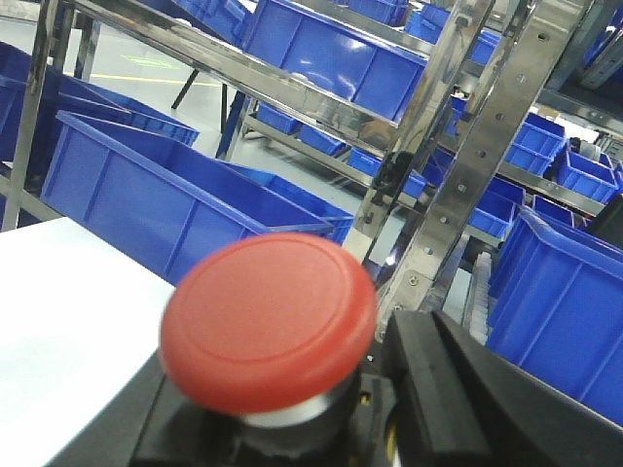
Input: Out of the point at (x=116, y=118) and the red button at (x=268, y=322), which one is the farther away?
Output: point at (x=116, y=118)
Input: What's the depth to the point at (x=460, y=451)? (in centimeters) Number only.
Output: 7.2
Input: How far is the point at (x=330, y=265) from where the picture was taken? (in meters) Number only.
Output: 0.087
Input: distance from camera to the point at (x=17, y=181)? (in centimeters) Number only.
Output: 93.2
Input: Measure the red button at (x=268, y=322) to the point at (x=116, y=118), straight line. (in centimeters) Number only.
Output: 122.6
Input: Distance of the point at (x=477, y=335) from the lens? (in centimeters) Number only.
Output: 66.5
